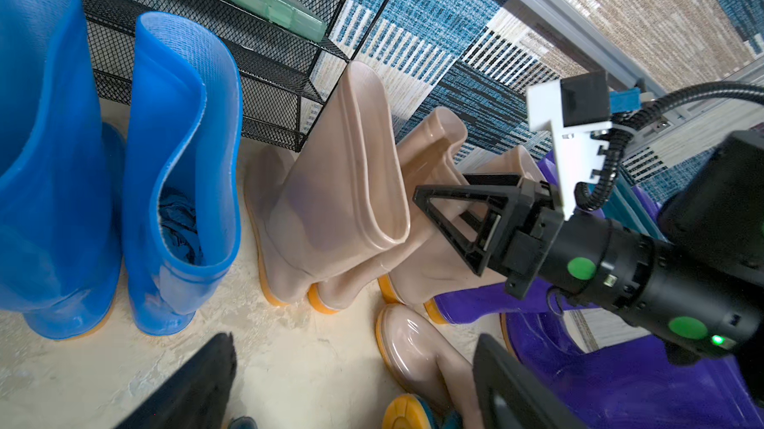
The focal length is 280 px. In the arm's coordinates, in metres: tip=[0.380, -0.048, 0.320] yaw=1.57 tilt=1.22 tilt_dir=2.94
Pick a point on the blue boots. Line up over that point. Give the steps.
Blue boots: at (51, 140)
Going straight down, the gripper lands at: (222, 412)
Error right in the image ~ -0.130 m
Error up in the image ~ 0.075 m
Image right, in the arm's axes = (cos(yaw), sin(yaw)) = (cos(1.57), sin(1.57)) = (0.001, 1.000)
Image up, in the arm's axes = (-sin(yaw), cos(yaw)) = (-1.000, 0.001)
Move = error right * image right + error up * image up = -0.130 * (0.001, 1.000) + 0.075 * (-1.000, 0.001) = (-0.075, -0.130) m
New position = tip + move = (0.380, -0.048) + (-0.075, -0.130) = (0.305, -0.178) m
Distance to move = sqrt((-0.075)**2 + (-0.130)**2) = 0.150 m
Lined up already (within 0.02 m)? 0.150 >= 0.02, so no
